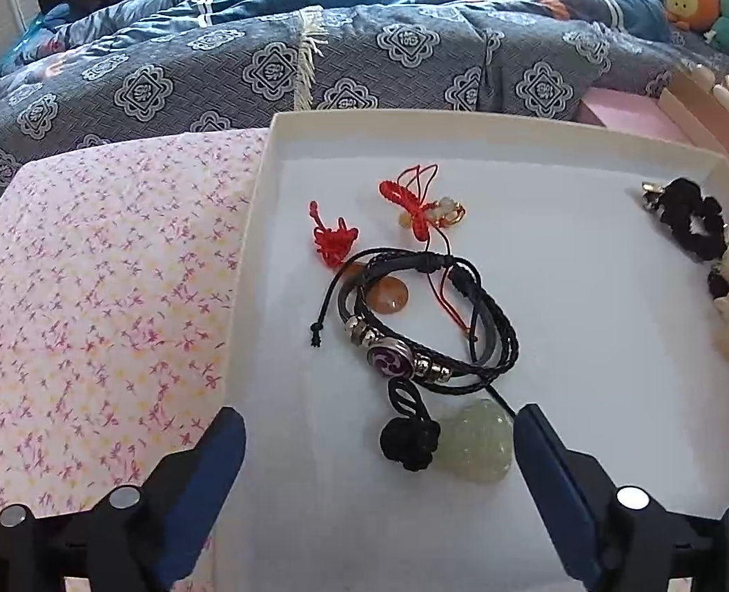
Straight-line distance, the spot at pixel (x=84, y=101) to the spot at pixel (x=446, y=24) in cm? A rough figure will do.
about 50 cm
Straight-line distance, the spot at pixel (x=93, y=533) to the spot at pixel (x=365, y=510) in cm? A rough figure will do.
about 10 cm
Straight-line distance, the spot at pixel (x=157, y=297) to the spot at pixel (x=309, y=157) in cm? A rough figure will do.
about 12 cm
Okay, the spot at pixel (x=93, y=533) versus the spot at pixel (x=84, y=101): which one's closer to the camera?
the spot at pixel (x=93, y=533)
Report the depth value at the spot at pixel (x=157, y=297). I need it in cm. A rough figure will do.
about 19 cm
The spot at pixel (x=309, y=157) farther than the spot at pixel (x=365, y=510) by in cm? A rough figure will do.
about 10 cm
